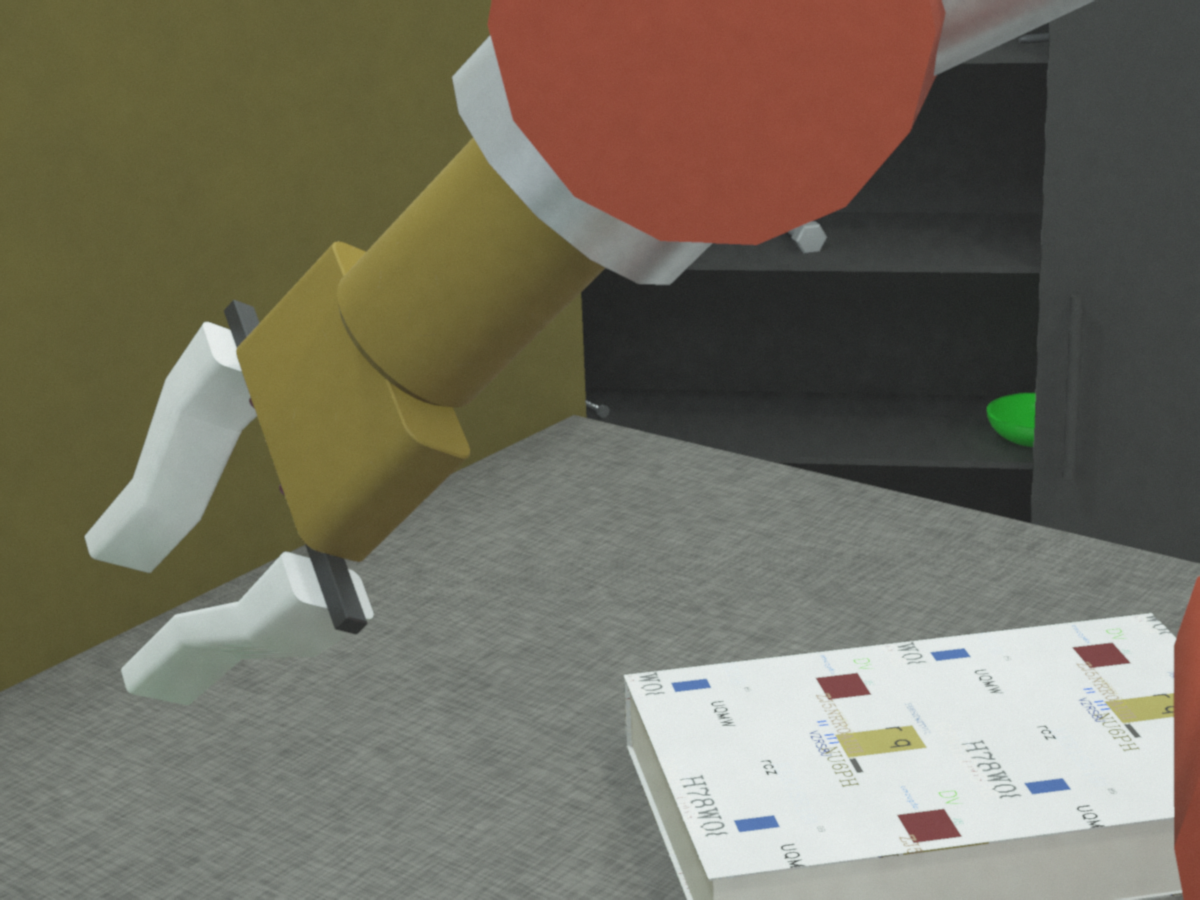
A string stretched from point (879, 631) to the book at (920, 768) would measure 0.192 meters.
Relative to the camera, point (1100, 647) sits at a depth of 0.925 meters.
Measured from the camera, the book at (920, 768) is 0.836 meters away.
Point (749, 824) has a depth from the camera of 0.803 meters.
